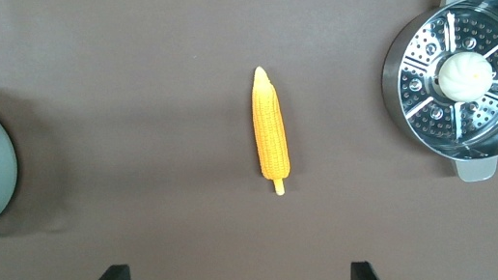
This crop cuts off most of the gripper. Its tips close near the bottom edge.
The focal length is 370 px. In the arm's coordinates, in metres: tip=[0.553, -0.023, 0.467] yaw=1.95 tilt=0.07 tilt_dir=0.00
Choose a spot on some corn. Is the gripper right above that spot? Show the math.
Corn: pixel (269, 131)
Spot straight below the gripper: (264, 122)
Offset right in the picture ~ 0.008 m
Offset up in the picture ~ -0.015 m
Picture right, in the arm's axes = (cos(yaw), sin(yaw)) = (cos(1.95), sin(1.95)) = (-0.370, 0.929)
Picture up, in the arm's axes = (-sin(yaw), cos(yaw)) = (-0.929, -0.370)
Move = offset right * picture right + offset up * picture up = 0.008 * (-0.370, 0.929) + (-0.015) * (-0.929, -0.370) = (0.011, 0.013) m
Target = tip + move = (0.553, -0.023) + (0.011, 0.013) = (0.564, -0.010) m
Length of the move = sqrt(0.011**2 + 0.013**2) = 0.017 m
Lined up (within 0.02 m)? 0.017 < 0.02, so yes
